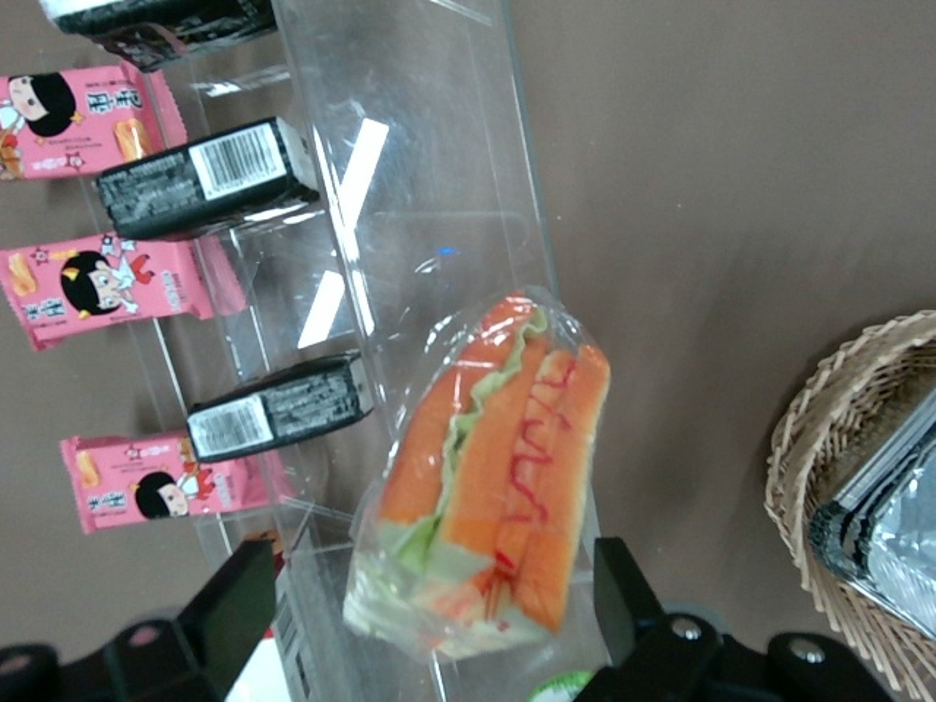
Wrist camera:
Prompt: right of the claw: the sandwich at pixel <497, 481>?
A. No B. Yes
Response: B

